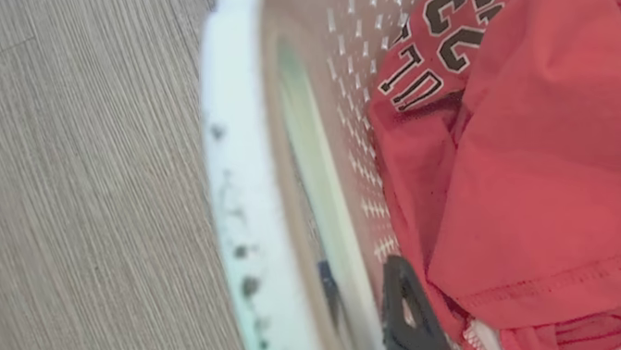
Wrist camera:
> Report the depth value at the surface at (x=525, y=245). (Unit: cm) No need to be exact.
That's 14 cm.
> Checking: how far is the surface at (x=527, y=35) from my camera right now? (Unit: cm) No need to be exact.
Maybe 12 cm.
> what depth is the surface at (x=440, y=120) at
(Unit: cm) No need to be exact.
The depth is 18 cm.
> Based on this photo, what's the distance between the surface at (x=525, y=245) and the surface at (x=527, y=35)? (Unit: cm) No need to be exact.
I'd say 6 cm.
